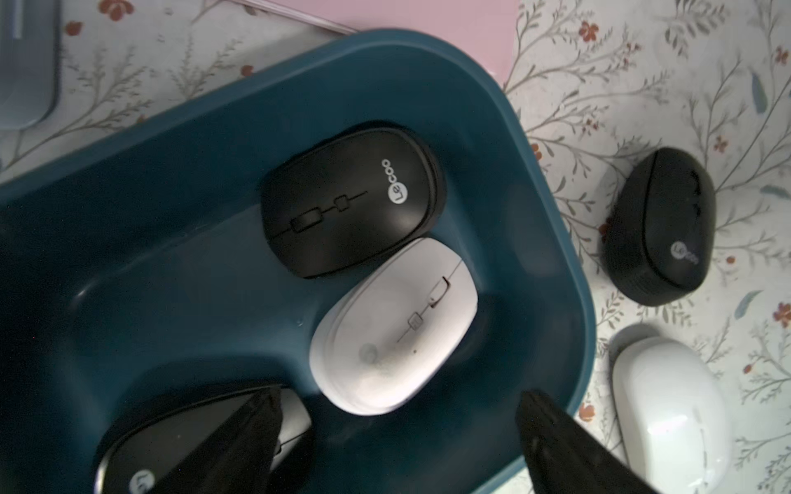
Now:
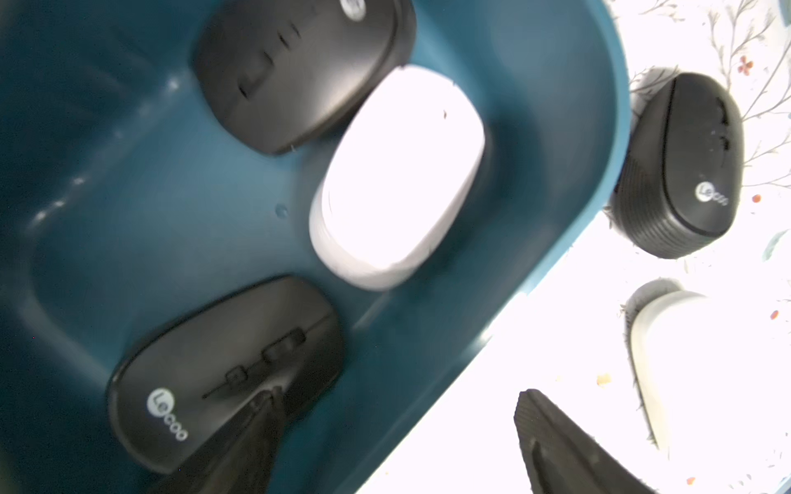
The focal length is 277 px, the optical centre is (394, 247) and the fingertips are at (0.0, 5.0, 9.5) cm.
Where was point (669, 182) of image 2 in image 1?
[648, 240]
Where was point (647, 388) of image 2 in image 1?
[627, 425]
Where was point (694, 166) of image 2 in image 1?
[670, 229]
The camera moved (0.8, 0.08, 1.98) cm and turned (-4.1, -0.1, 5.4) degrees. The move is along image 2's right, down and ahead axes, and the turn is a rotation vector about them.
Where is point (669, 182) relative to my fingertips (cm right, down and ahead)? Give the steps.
In image 1: (648, 240)
Lens distortion: small
Corrected for the turn = (648, 240) rotated by (4.1, 0.1, -5.4) degrees = (648, 196)
Disparity in x = 648 - 669 = -21 px
Pixels from centre = 648 - 394 = 254 px
Depth = (focal length * move right - pixels from centre * move ahead) / disparity = (277 * 0.8 - 254 * 1.98) / (-21) = (221.6 - 502.92) / (-21) = -281.32 / (-21) = 13.4 cm
Right of the camera ≈ 13.3 cm
Down from the camera ≈ -2.9 cm
Offset = (right, down, depth) - fingertips = (13.3, -2.9, 13.4) - (0.0, 5.0, 9.5) = (13.3, -7.9, 3.9) cm
Would closing now pinch that exact spot? no
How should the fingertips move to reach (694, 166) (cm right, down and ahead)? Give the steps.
In image 1: (670, 229)
Lens distortion: small
Corrected for the turn = (670, 229) rotated by (4.1, 0.1, -5.4) degrees = (670, 183)
Disparity in x = 670 - 694 = -24 px
Pixels from centre = 670 - 394 = 276 px
Depth = (focal length * move right - pixels from centre * move ahead) / disparity = (277 * 0.8 - 276 * 1.98) / (-24) = (221.6 - 546.48) / (-24) = -324.88 / (-24) = 13.5 cm
Right of the camera ≈ 14.7 cm
Down from the camera ≈ -3.7 cm
Offset = (right, down, depth) - fingertips = (14.7, -3.7, 13.5) - (0.0, 5.0, 9.5) = (14.7, -8.7, 4.0) cm
Would closing now pinch that exact spot? no
